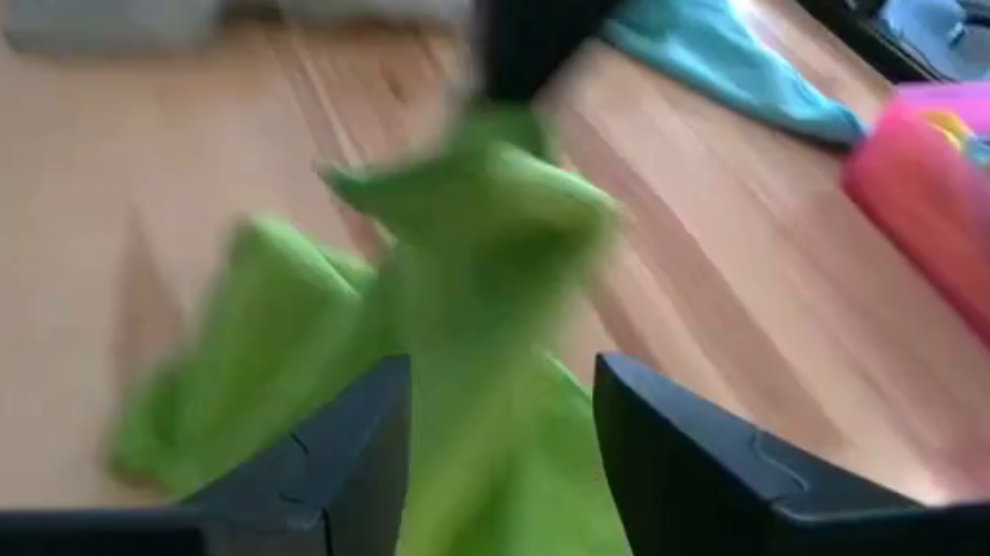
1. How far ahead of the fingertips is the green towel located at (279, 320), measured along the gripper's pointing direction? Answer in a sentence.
The remaining forward travel before the fingers are even with the green towel located at (279, 320) is 4.0 in.
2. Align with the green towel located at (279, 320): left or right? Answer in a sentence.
In the photo, the green towel located at (279, 320) is found to the left of the gripper.
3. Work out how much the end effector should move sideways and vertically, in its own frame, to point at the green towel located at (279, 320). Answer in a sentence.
In the gripper frame, pointing the fingers straight at the green towel located at (279, 320) calls for a shift of 2.8 in to the left and 1.4 in down.
